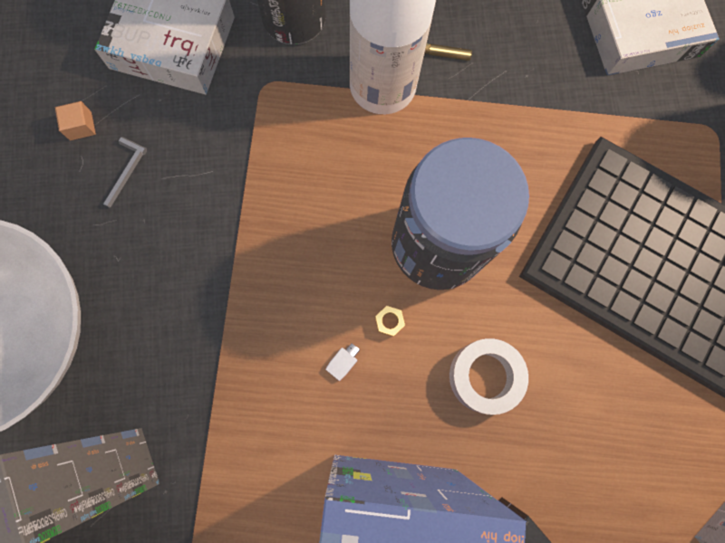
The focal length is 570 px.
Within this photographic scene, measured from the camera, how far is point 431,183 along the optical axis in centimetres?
32.0

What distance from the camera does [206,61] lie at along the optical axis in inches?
17.44

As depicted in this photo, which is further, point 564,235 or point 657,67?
point 657,67

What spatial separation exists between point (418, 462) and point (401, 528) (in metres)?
0.17

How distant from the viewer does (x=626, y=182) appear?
0.44m

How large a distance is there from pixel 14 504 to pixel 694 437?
1.393 feet

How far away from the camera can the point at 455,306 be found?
42.8cm

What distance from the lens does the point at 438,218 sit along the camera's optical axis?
316 millimetres

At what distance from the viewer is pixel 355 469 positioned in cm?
34.3

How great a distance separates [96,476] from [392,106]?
1.069 ft

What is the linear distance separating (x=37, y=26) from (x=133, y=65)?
0.333 feet

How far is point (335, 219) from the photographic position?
44.0cm

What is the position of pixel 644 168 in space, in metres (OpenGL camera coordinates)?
(0.218, 0.079, -0.439)

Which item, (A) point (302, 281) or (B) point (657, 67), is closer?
(A) point (302, 281)

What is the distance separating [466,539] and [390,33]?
0.941 feet

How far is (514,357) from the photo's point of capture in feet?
1.32

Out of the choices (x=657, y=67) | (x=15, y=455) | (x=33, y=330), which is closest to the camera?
(x=15, y=455)

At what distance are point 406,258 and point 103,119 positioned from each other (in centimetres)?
27.1

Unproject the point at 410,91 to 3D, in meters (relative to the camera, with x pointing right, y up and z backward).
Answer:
(0.038, 0.140, -0.442)

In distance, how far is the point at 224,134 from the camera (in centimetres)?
45.5

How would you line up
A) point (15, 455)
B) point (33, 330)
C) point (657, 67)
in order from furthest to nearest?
point (657, 67)
point (33, 330)
point (15, 455)

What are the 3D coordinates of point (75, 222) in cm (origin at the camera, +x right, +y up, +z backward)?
(-22.0, 3.8, -43.8)
